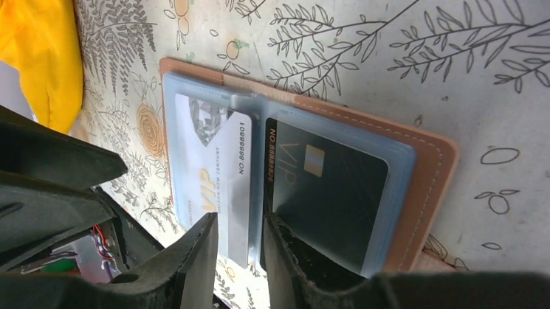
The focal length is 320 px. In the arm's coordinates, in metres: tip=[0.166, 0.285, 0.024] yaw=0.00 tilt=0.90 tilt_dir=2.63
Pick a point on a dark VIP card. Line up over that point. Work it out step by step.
Dark VIP card: pixel (325, 177)
Where the gripper would land: (249, 214)
Gap right in the image ~ 0.035 m
Gap up in the image ~ 0.032 m
Image right, in the arm's axes = (cos(yaw), sin(yaw)) = (cos(0.00), sin(0.00)) = (1.000, 0.000)
Image up, in the arm's axes = (-sin(yaw), cos(yaw)) = (0.000, 1.000)
Move = gap right * image right + gap up * image up = 0.035 * (1.000, 0.000) + 0.032 * (0.000, 1.000) = (0.035, 0.032) m
Goal = tip + move = (0.166, 0.285) + (0.035, 0.032) = (0.201, 0.317) m
Distance to move = sqrt(0.035**2 + 0.032**2) = 0.047 m
Lined up before the move (within 0.02 m)? 0.047 >= 0.02, so no
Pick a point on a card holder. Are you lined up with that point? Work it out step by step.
Card holder: pixel (416, 154)
Where the gripper would land: (249, 214)
Gap right in the image ~ 0.062 m
Gap up in the image ~ 0.047 m
Image right, in the arm's axes = (cos(yaw), sin(yaw)) = (cos(0.00), sin(0.00)) = (1.000, 0.000)
Image up, in the arm's axes = (-sin(yaw), cos(yaw)) = (0.000, 1.000)
Move = gap right * image right + gap up * image up = 0.062 * (1.000, 0.000) + 0.047 * (0.000, 1.000) = (0.062, 0.047) m
Goal = tip + move = (0.166, 0.285) + (0.062, 0.047) = (0.228, 0.332) m
Distance to move = sqrt(0.062**2 + 0.047**2) = 0.078 m
Lined up (within 0.02 m)? 0.078 >= 0.02, so no
